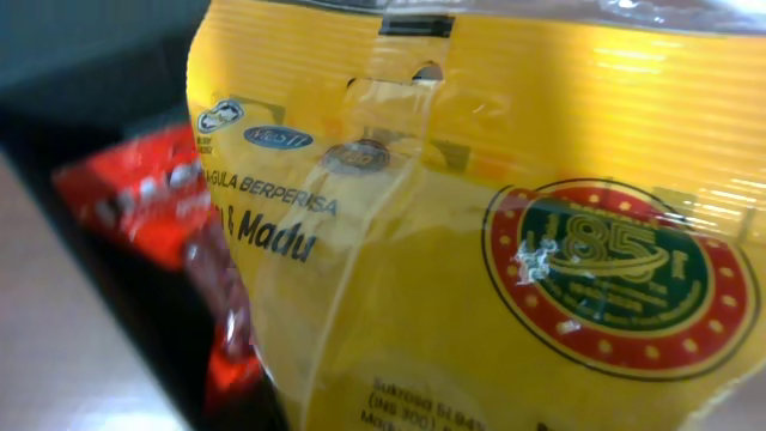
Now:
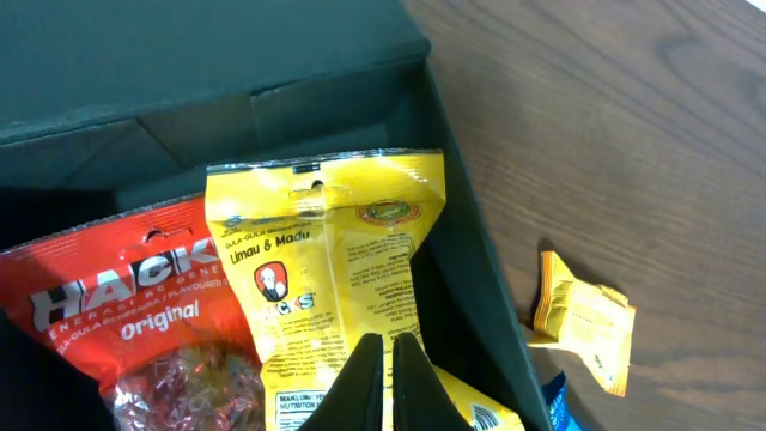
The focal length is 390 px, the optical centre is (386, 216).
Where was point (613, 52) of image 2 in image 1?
out of view
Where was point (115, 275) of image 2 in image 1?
[154, 181]
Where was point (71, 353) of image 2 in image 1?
[141, 237]
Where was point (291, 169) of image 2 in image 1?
moved
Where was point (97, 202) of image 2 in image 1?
[108, 140]
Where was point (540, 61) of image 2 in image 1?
out of view
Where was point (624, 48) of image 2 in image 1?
out of view
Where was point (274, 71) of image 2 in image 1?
out of view
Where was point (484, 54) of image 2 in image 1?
out of view
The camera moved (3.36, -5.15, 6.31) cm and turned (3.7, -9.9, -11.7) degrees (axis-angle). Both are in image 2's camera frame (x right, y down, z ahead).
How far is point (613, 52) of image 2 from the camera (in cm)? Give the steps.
Same point in image 1: out of view, so can't triangulate
Depth ≈ 29.2 cm
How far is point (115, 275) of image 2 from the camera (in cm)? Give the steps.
Same point in image 1: (154, 181)
Lens distortion: small
With the camera's turn undone = (154, 181) rotated by (-3.7, 9.9, 11.7) degrees = (246, 172)
Parallax in x = 246 − 115 = 131 px
Pixels from centre = 246 − 386 = -140 px
Depth = (focal length × move right − pixels from centre × move ahead) ÷ parallax = (390 × 3.36 − (-140) × 6.31) ÷ 131 = (1310.4 − (-883.4)) ÷ 131 = 2193.8 ÷ 131 = 16.7 cm
